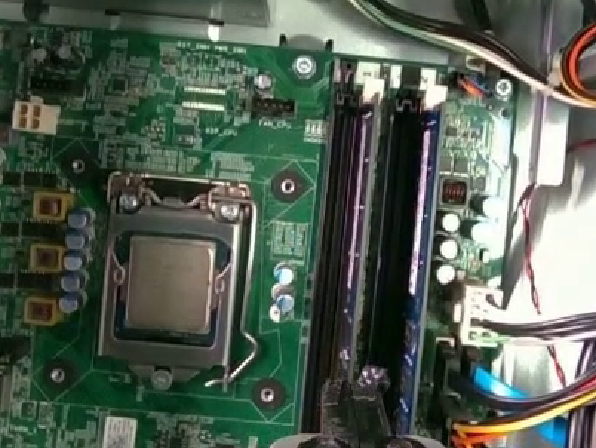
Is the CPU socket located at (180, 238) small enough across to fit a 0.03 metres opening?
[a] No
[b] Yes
a

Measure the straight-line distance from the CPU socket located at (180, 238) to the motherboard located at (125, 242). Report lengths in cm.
1.9 centimetres

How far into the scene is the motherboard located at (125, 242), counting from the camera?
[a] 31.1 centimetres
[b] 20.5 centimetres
b

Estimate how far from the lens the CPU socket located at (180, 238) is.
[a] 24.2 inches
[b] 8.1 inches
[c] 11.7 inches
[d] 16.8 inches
b

